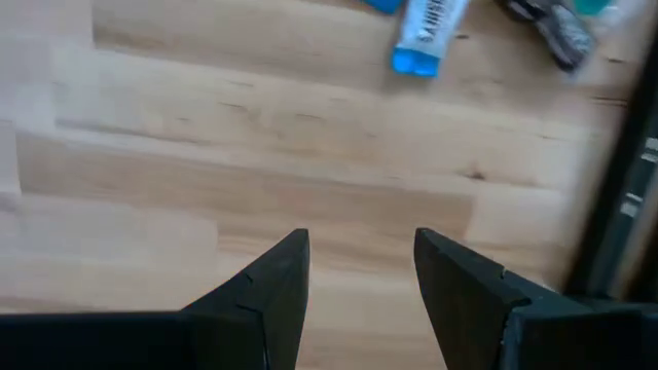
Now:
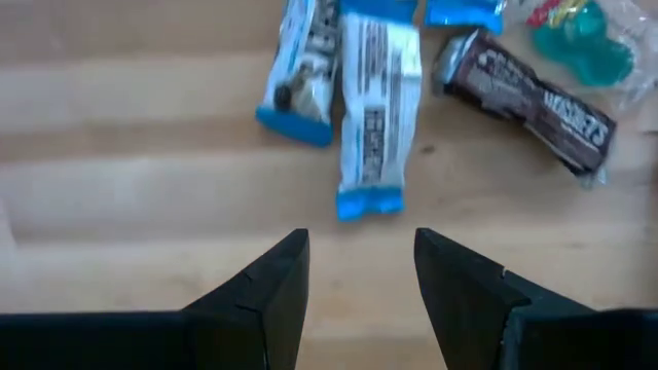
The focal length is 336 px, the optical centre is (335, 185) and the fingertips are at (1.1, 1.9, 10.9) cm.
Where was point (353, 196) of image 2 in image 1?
[405, 53]
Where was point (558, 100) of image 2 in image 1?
[563, 10]
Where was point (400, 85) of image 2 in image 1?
out of view
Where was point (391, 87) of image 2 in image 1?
out of view
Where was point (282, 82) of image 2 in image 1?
out of view
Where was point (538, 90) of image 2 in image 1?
[551, 0]
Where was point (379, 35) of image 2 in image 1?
out of view
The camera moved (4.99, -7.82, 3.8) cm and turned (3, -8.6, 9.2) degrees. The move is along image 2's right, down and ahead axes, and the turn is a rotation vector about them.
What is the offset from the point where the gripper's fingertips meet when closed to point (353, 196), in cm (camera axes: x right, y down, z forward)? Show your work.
Match in image 1: (405, 53)
Lens distortion: small
With the camera's turn undone = (405, 53) rotated by (-3, 8.6, -9.2) degrees = (436, 55)
Parallax in y = 55 - 196 = -141 px
Pixels from centre = 55 - 185 = -130 px
Depth = (focal length * move down - pixels from centre * move ahead) / parallax = (336 * (-7.82) - (-130) * 3.8) / (-141) = (-2627.52 - (-494)) / (-141) = -2133.52 / (-141) = 15.1 cm
Right of the camera = (x - centre x) * depth / focal length = (353 - 335) * 15.1 / 336 = 0.8 cm
Down from the camera = (y - centre y) * depth / focal length = (196 - 185) * 15.1 / 336 = 0.5 cm
Offset = (right, down, depth) - fingertips = (0.8, 0.5, 15.1) - (1.1, 1.9, 10.9) = (-0.3, -1.4, 4.2) cm
Between the fingers? no
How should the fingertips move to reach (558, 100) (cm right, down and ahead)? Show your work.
Match in image 1: (563, 10)
Lens distortion: small
With the camera's turn undone = (563, 10) rotated by (-3, 8.6, -9.2) degrees = (602, -28)
Parallax in y = -28 - 100 = -128 px
Pixels from centre = -28 - 185 = -213 px
Depth = (focal length * move down - pixels from centre * move ahead) / parallax = (336 * (-7.82) - (-213) * 3.8) / (-128) = (-2627.52 - (-809.4)) / (-128) = -1818.12 / (-128) = 14.2 cm
Right of the camera ≈ 9.6 cm
Down from the camera ≈ -3.7 cm
Offset = (right, down, depth) - fingertips = (9.6, -3.7, 14.2) - (1.1, 1.9, 10.9) = (8.5, -5.6, 3.3) cm
Between the fingers? no
